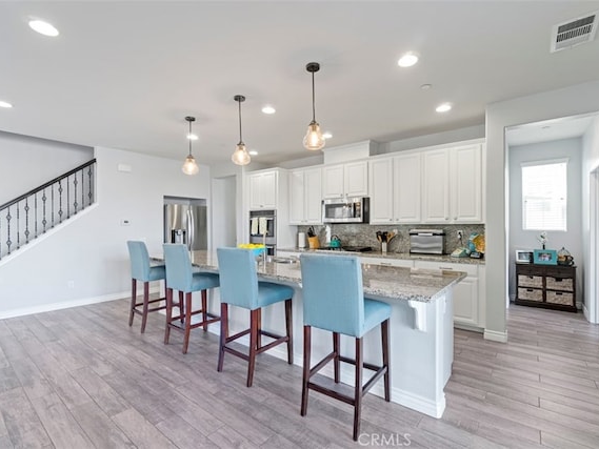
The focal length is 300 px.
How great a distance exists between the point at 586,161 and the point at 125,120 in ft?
20.9

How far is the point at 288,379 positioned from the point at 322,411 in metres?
0.51

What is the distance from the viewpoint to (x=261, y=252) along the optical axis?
351 centimetres

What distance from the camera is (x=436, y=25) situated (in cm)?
202

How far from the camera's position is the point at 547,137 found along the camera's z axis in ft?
14.9

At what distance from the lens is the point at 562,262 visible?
14.5ft

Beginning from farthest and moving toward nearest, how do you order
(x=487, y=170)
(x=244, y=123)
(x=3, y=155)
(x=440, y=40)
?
(x=3, y=155) > (x=244, y=123) > (x=487, y=170) > (x=440, y=40)

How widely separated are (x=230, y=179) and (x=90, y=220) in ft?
9.76

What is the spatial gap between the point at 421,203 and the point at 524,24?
247 centimetres

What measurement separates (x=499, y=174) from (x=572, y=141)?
8.39ft

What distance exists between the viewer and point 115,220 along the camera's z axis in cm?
544

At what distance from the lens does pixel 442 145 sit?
4.00 m

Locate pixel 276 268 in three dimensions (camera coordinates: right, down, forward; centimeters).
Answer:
(-21, 40, 276)

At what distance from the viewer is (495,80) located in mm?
2795

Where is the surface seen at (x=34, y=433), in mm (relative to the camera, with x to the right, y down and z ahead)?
(-1675, 1325, 1966)

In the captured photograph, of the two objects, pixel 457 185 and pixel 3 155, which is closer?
pixel 457 185

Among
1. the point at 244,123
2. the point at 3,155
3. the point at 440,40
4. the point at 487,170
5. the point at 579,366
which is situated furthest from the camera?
the point at 3,155

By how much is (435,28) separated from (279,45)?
1115mm

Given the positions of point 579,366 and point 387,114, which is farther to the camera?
point 387,114

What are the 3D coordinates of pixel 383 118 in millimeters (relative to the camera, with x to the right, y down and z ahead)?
(1087, -1367, 3840)

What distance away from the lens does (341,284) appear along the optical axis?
1850 millimetres

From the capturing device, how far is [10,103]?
341 cm

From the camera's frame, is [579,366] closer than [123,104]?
Yes
